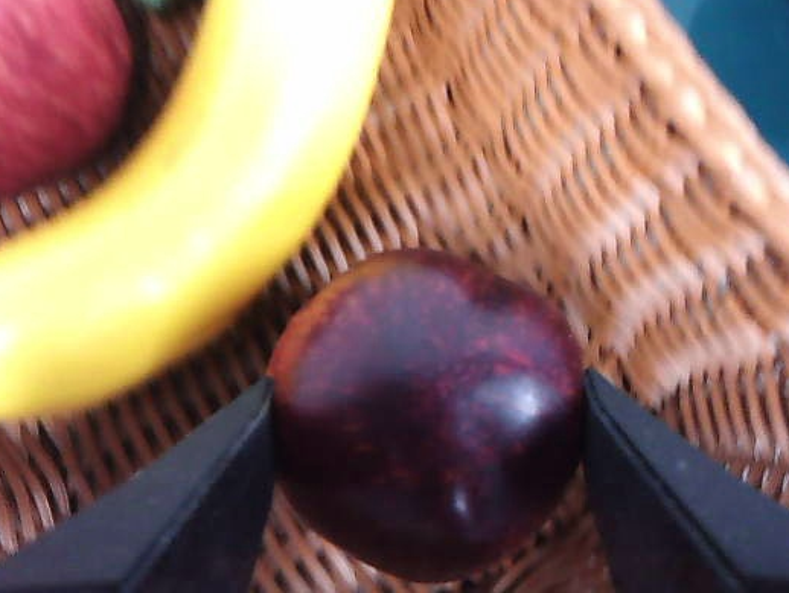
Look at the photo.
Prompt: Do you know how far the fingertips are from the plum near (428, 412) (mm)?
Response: roughly 23 mm

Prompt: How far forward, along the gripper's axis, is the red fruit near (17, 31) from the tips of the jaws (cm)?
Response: roughly 3.2 cm

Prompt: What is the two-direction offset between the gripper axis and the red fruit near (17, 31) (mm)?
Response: left 80 mm, up 60 mm

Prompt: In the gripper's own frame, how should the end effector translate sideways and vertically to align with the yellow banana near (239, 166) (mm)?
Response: left 40 mm, up 33 mm

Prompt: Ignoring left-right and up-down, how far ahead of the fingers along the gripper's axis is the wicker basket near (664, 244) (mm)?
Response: roughly 34 mm

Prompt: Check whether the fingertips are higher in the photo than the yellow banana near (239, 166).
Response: no

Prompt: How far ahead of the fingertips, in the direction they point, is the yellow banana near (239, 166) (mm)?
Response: roughly 32 mm

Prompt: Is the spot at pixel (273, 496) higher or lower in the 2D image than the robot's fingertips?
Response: lower

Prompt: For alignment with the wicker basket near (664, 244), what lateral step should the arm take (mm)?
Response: right 49 mm

